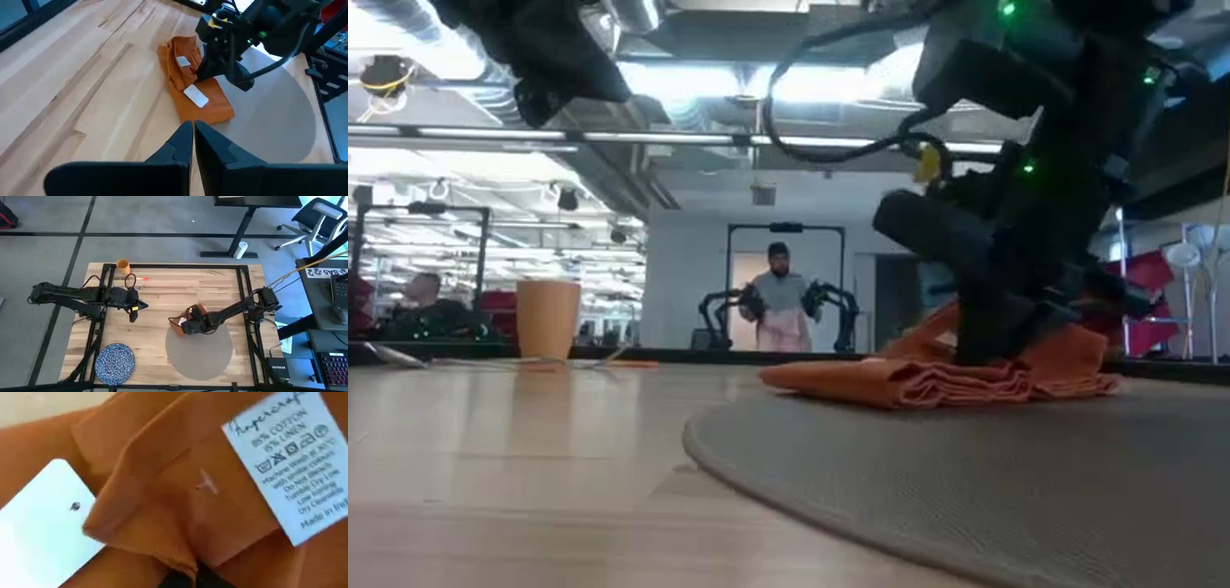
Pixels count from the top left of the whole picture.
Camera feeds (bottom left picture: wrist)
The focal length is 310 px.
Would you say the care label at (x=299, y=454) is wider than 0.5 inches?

yes

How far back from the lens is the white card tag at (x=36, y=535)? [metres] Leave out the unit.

0.116

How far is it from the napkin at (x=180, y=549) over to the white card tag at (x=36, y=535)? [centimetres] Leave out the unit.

5.4

